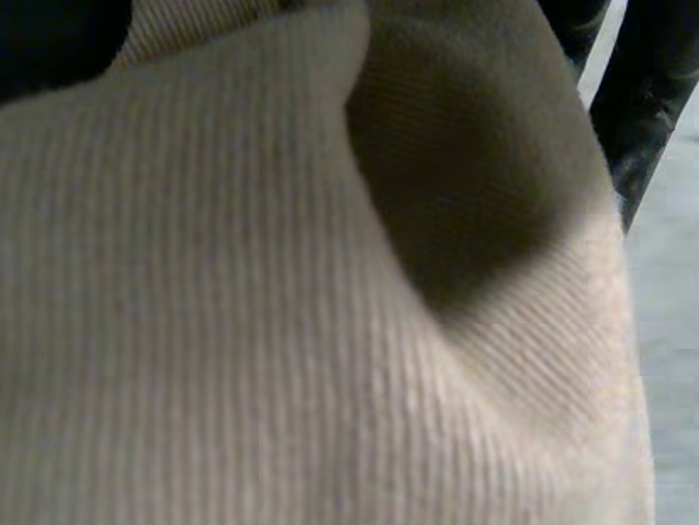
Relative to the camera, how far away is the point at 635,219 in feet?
1.646

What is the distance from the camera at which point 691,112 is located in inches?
20.55

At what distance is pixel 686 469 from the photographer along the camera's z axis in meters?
0.442

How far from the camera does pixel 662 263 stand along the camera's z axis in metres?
0.488

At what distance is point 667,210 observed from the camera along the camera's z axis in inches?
19.68
